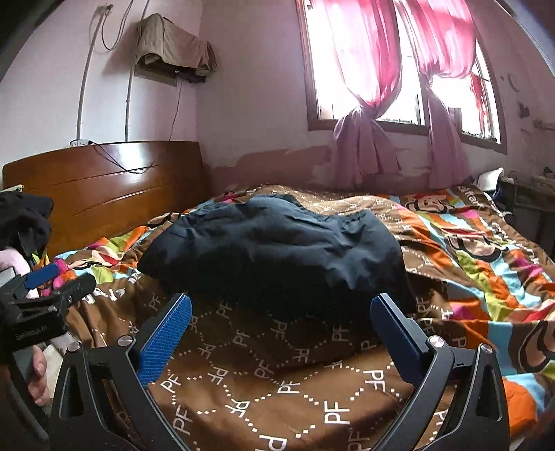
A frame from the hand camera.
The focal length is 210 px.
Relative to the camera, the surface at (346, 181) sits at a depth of 1351 millimeters.
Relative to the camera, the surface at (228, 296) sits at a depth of 353 millimeters.
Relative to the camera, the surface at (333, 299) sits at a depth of 293 millimeters.
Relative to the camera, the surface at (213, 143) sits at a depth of 1658 millimeters.
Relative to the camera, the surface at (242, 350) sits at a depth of 297 millimeters.
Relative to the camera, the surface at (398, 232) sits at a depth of 544 millimeters.
